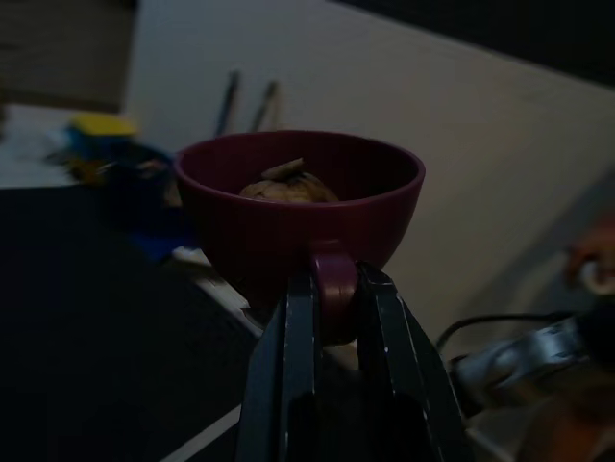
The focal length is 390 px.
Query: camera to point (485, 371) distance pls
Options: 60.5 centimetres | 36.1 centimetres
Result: 36.1 centimetres
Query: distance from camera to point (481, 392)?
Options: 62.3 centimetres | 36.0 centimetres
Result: 36.0 centimetres
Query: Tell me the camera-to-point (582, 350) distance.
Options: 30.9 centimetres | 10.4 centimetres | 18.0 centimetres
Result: 30.9 centimetres
